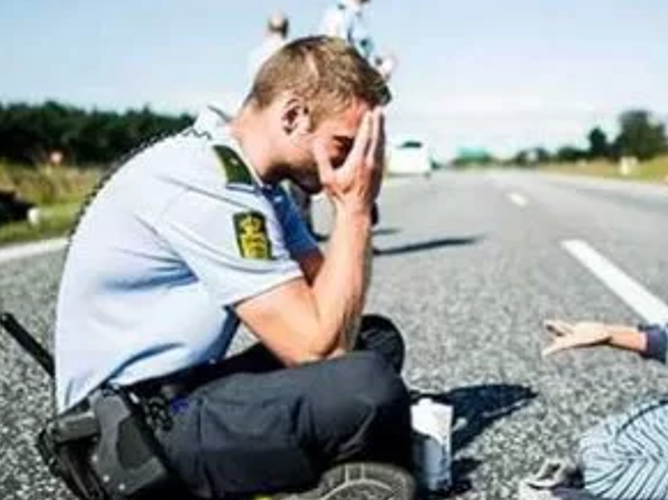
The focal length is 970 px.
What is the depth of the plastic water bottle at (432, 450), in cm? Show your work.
Edges: (432, 398), (432, 492)
True span ~ 26.2 cm
Span in pixels = 492 - 398 = 94 px
Distance = focal length * true span / span in pixels = 970 * 26.2 / 94 = 270.4 cm
